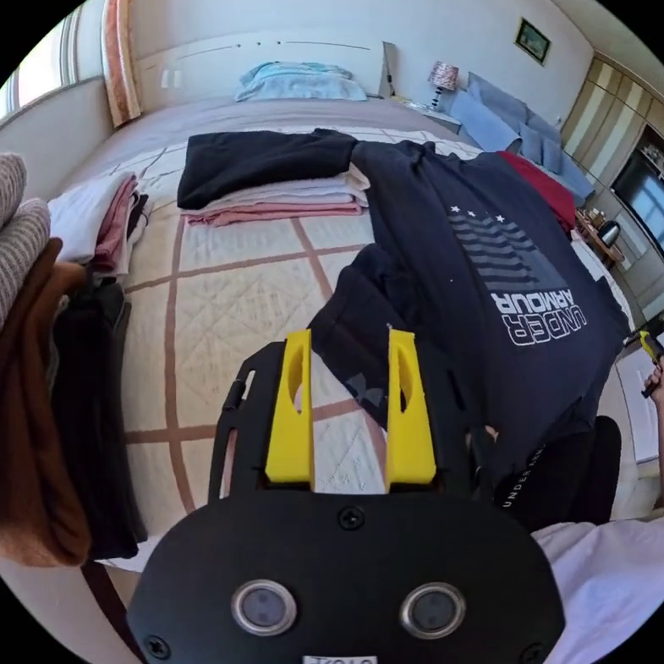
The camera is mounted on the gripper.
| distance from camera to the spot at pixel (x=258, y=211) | 0.314 meters |
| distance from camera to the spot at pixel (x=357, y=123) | 0.675 meters |
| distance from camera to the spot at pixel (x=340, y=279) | 0.247 meters |
